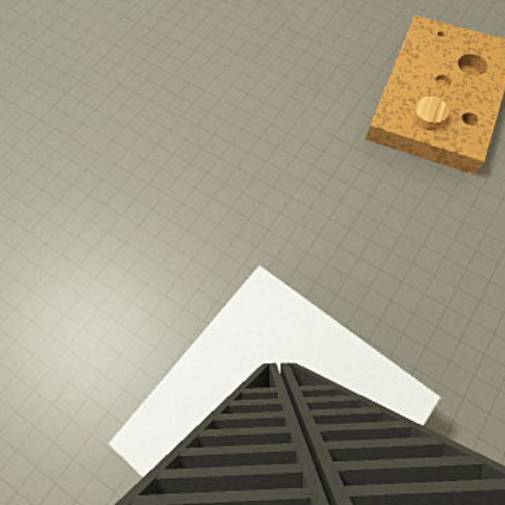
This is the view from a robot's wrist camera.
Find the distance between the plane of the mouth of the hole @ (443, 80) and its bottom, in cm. 0.4
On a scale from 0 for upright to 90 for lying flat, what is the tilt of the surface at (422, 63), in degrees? 90
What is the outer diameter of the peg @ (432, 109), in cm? 2.1
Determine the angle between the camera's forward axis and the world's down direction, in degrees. 24
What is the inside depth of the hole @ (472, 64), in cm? 1.1
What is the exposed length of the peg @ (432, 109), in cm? 0.8
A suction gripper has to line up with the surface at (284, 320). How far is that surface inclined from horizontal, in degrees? 0
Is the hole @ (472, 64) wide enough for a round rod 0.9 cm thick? yes
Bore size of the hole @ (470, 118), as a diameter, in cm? 1.1
